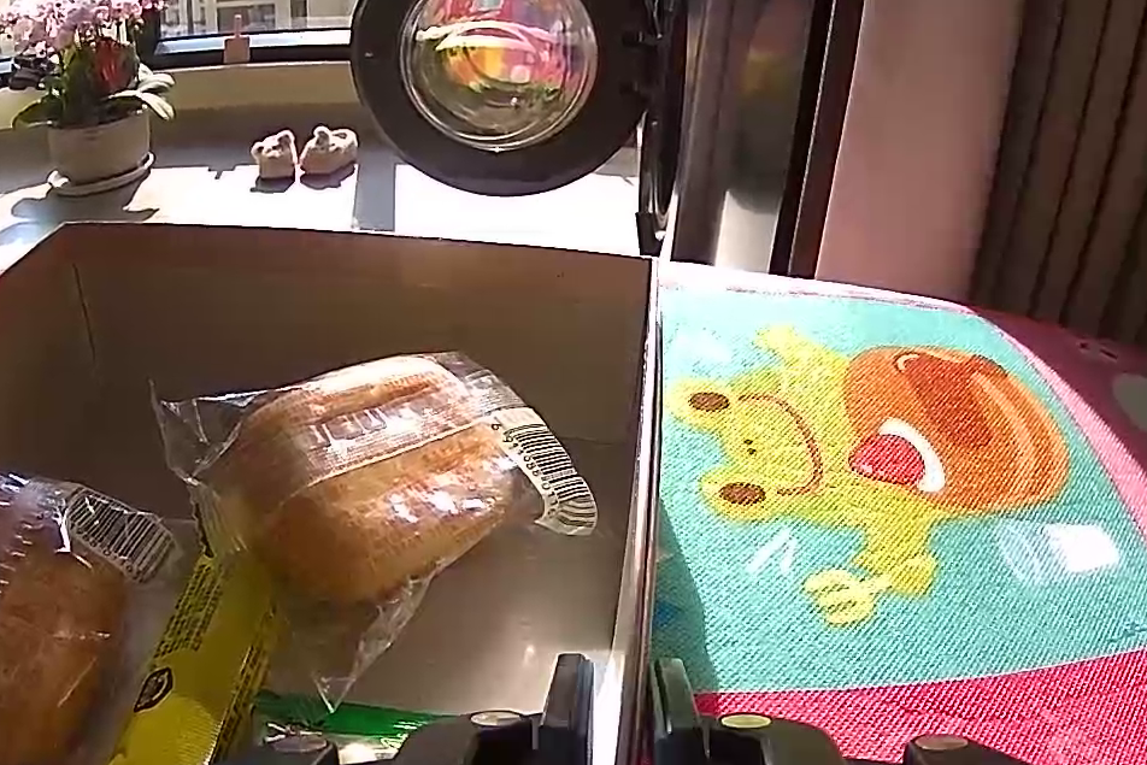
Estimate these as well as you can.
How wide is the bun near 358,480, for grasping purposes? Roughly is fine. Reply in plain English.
6 centimetres
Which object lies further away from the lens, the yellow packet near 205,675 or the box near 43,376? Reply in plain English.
The more distant is the box.
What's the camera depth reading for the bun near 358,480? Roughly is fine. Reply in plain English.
Estimated at 20 centimetres.
